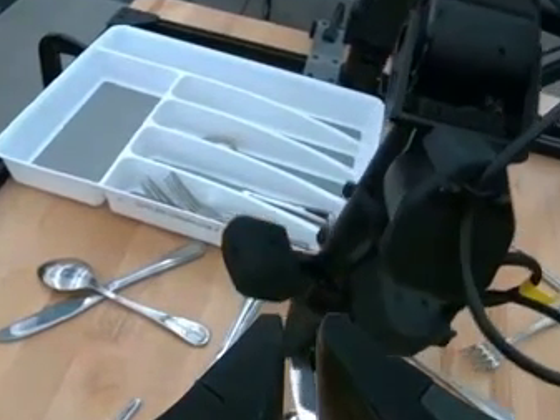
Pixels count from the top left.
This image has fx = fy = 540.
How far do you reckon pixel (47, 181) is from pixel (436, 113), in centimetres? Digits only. 41.7
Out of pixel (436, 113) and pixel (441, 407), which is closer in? pixel (441, 407)
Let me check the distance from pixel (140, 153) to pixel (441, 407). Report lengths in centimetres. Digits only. 56.4
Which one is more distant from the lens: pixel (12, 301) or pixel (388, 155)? pixel (12, 301)
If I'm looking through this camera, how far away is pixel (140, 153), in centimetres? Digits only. 59.6
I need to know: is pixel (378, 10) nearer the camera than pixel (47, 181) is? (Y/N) N
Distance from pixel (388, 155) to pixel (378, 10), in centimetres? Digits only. 41.5
